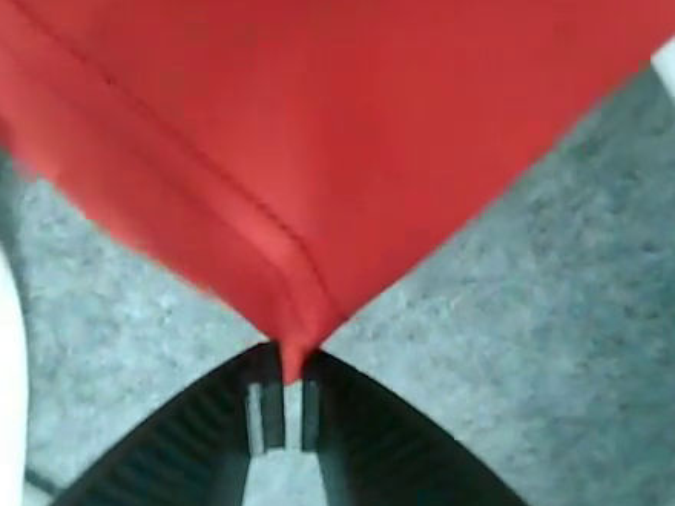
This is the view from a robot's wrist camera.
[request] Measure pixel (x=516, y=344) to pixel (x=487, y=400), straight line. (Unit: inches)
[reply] About 0.7 inches.
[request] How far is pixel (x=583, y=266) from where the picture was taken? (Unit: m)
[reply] About 0.152 metres.
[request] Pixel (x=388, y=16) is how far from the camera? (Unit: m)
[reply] About 0.113 metres.
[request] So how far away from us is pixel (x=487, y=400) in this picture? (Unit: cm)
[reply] About 16.9 centimetres.
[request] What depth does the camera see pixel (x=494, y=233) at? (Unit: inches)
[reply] About 5.7 inches.
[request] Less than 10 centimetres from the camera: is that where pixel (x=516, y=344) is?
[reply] No.
